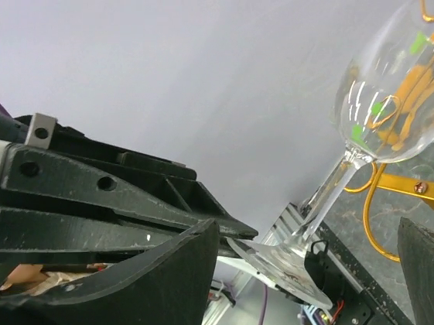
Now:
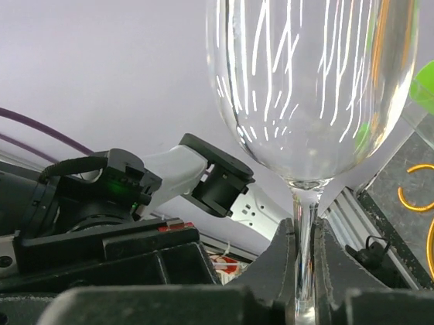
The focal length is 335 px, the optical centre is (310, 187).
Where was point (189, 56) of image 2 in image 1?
[132, 77]
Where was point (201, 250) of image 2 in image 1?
moved
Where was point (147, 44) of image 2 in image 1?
[87, 64]
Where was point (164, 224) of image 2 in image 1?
moved
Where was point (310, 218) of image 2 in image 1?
moved
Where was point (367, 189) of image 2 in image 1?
[310, 203]
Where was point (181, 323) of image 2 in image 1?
on the gripper
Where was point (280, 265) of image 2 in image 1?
on the gripper
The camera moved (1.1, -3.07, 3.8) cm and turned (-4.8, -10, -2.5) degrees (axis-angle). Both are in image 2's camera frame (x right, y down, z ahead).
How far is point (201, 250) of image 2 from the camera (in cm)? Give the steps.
In image 1: it moved, so can't triangulate
Estimated depth ~ 19.3 cm
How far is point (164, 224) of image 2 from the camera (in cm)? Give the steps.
In image 1: it moved, so can't triangulate
Estimated depth ~ 19.9 cm
